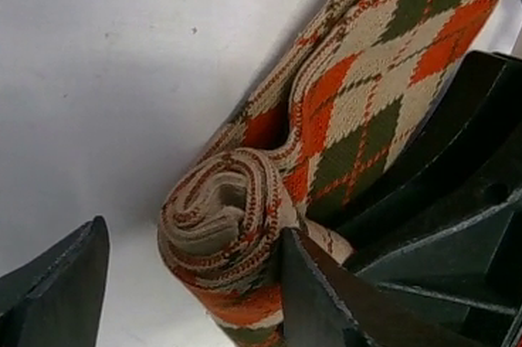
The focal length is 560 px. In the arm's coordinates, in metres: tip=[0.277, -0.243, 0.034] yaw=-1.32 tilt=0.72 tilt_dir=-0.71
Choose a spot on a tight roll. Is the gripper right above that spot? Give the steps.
Tight roll: at (229, 221)
Spot straight below the gripper: (192, 236)
Offset right in the picture ≈ 0.008 m
Offset up in the picture ≈ 0.005 m
Picture right, in the arm's axes = (cos(yaw), sin(yaw)) = (cos(-1.32), sin(-1.32)) = (0.248, -0.969)
Picture up, in the arm's axes = (-sin(yaw), cos(yaw)) = (0.969, 0.248)
Move = offset right · picture right + offset up · picture up = 0.008 · (0.248, -0.969) + 0.005 · (0.969, 0.248) = (0.007, -0.007) m
Target = tip + move = (0.277, -0.243) + (0.007, -0.007) = (0.284, -0.250) m
Length of the move = √(0.007² + (-0.007)²) = 0.010 m
Lined up (within 0.02 m)? 0.010 < 0.02, so yes
